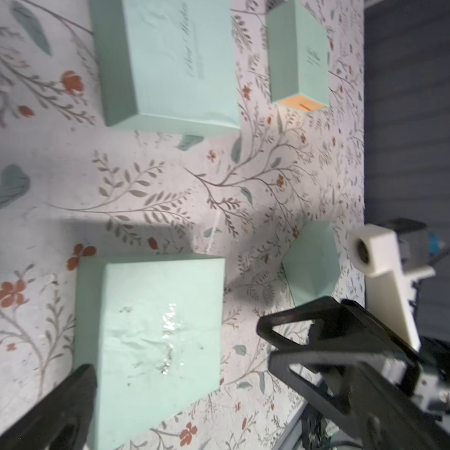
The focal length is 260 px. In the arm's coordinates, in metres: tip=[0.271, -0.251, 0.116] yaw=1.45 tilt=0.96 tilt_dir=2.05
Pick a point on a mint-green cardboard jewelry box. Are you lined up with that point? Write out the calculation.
Mint-green cardboard jewelry box: pixel (161, 42)
Spot straight below the gripper: (130, 333)
Error right in the image ≈ 0.018 m
Error up in the image ≈ 0.152 m
Image right, in the arm's axes = (cos(yaw), sin(yaw)) = (cos(1.45), sin(1.45)) = (0.121, 0.993)
Image up, in the arm's axes = (-sin(yaw), cos(yaw)) = (-0.993, 0.121)
Move = error right · image right + error up · image up = 0.018 · (0.121, 0.993) + 0.152 · (-0.993, 0.121) = (-0.149, 0.036) m
Goal = tip + move = (0.271, -0.251) + (-0.149, 0.036) = (0.122, -0.215) m
Distance to move = √((-0.149)² + 0.036²) = 0.153 m
Lined up (within 0.02 m)? 0.153 ≥ 0.02, so no
